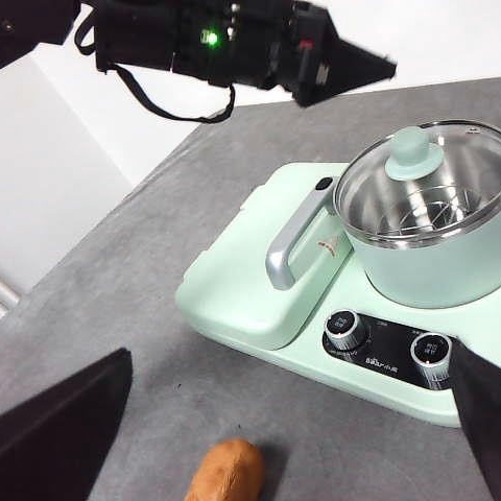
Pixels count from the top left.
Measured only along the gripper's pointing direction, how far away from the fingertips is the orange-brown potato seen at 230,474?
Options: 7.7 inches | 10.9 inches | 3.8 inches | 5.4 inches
7.7 inches
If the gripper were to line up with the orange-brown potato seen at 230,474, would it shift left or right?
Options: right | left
left
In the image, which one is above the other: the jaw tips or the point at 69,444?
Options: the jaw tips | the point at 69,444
the jaw tips
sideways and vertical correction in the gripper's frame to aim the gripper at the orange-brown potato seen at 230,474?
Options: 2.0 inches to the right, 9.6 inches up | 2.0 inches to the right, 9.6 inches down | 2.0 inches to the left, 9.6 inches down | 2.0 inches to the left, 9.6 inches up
2.0 inches to the left, 9.6 inches down
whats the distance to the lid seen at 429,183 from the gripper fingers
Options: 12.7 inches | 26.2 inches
12.7 inches
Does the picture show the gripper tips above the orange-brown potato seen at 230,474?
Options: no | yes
yes
